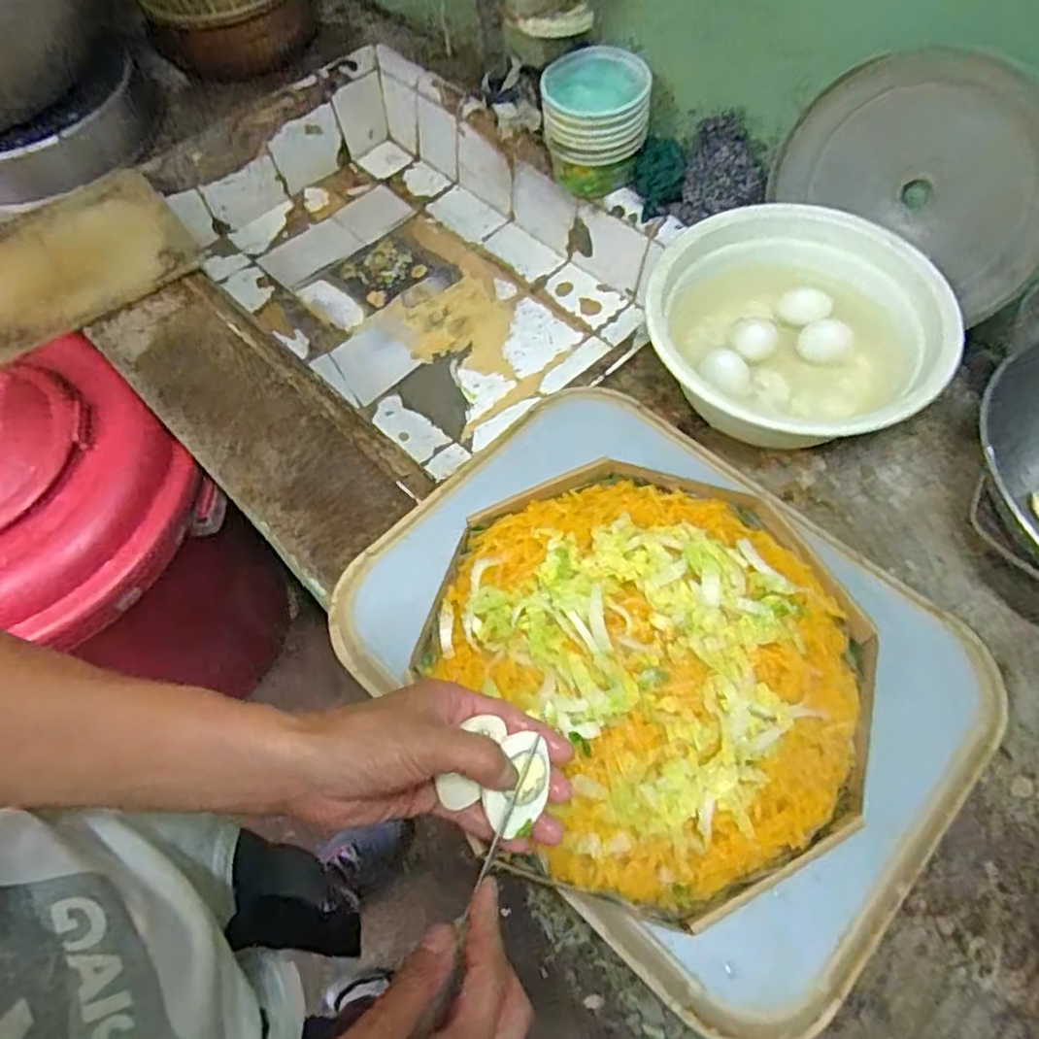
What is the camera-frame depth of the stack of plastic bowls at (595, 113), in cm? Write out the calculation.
Edges: (595, 45), (595, 167)
Actual span parallel to the image plane ≈ 13.3 cm
Span in the image = 167 - 45 = 122 px
Focal length ≈ 690 px
Distance from the camera = focal length * actual span / span in the image = 690 * 13.3 / 122 = 75.2 cm
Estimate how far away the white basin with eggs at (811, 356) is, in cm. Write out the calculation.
Edges: (646, 326), (964, 326)
Actual span parallel to the image plane ≈ 28.8 cm
Span in the image = 964 - 646 = 318 px
Distance from the camera = focal length * actual span / span in the image = 690 * 28.8 / 318 = 62.5 cm
